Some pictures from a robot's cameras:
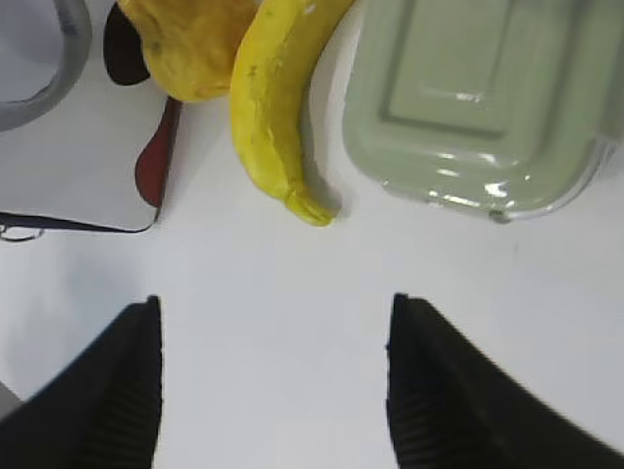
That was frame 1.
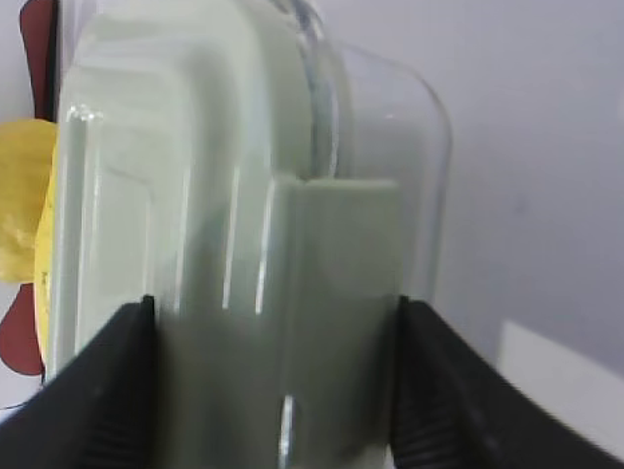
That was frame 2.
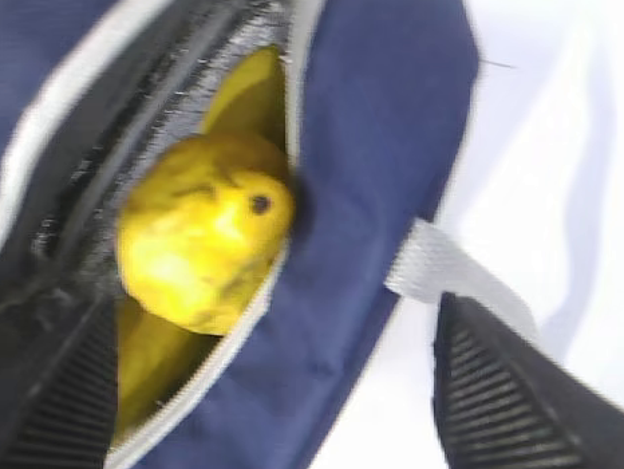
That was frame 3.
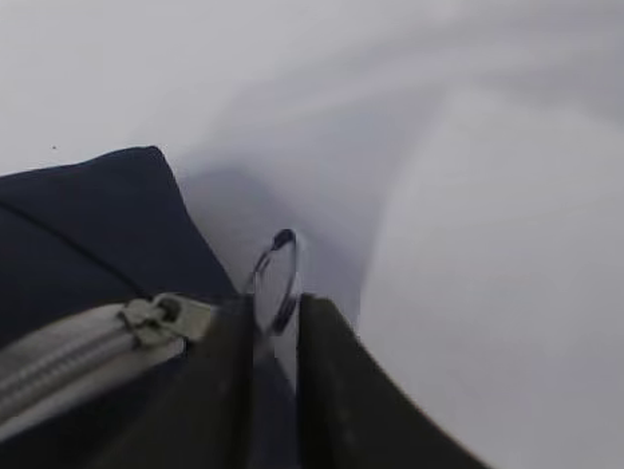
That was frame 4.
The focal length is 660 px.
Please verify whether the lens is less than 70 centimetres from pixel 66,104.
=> Yes.
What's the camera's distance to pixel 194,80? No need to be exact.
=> ~28 centimetres.
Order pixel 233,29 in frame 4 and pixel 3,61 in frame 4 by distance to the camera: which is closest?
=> Pixel 233,29 in frame 4.
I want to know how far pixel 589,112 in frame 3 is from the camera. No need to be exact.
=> ~32 centimetres.
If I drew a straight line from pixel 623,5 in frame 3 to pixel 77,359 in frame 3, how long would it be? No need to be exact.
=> ~31 centimetres.
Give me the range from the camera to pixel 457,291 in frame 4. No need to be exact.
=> ~23 centimetres.
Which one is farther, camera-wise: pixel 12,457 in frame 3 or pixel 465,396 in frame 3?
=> Pixel 465,396 in frame 3.
